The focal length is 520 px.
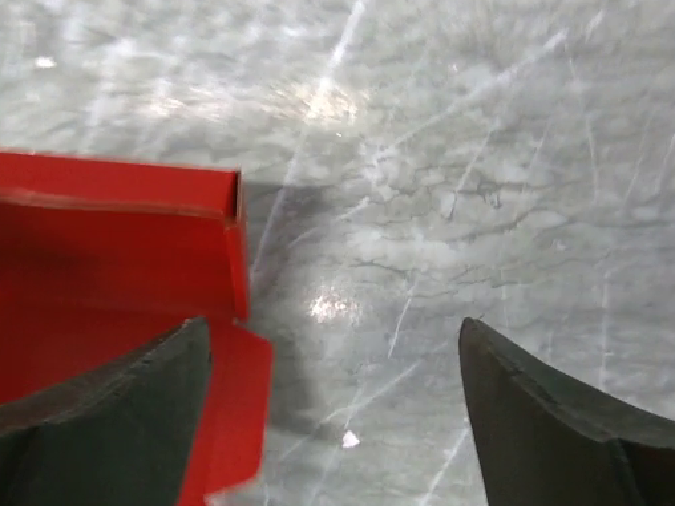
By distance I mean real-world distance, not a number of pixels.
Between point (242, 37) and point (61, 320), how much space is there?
0.15 m

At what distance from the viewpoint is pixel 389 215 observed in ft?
0.78

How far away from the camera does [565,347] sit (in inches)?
9.05

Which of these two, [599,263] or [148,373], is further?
[599,263]

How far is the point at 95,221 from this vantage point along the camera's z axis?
219 millimetres

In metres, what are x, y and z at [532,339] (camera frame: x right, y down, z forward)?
(0.088, 0.039, 0.233)

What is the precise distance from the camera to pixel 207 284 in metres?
0.25

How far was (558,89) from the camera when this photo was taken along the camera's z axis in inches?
8.45

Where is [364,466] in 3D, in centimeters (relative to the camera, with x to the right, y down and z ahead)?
(1.4, 10.8, 26.1)

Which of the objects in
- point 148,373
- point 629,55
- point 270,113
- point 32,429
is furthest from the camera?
point 270,113

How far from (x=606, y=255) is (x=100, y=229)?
217 millimetres

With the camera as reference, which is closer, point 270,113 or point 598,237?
point 598,237

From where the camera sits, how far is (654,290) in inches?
8.57

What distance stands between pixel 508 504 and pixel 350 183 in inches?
6.47

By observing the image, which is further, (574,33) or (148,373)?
(574,33)

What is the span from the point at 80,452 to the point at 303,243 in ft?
0.58

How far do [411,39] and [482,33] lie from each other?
0.098 feet

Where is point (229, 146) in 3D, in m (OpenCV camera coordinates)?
(-0.051, -0.051, 0.251)

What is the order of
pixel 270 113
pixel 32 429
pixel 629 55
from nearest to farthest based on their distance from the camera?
pixel 32 429, pixel 629 55, pixel 270 113

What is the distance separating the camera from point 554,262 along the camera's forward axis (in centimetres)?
22.5

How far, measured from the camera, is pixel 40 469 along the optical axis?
0.231ft

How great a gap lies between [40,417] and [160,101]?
207 millimetres

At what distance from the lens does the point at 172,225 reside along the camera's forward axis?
218mm
